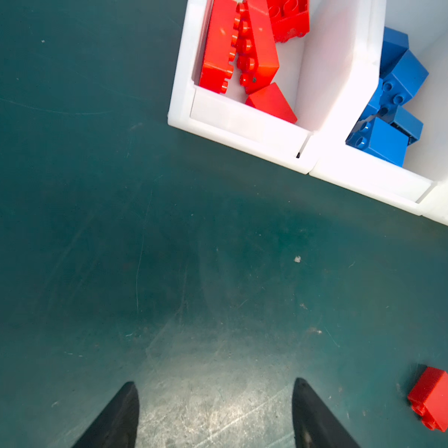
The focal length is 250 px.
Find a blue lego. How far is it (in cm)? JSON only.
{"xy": [399, 117], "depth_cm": 22.4}
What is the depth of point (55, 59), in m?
0.199
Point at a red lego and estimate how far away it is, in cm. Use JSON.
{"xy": [436, 398], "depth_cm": 22.2}
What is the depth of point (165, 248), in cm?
19.8
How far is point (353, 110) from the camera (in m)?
0.176
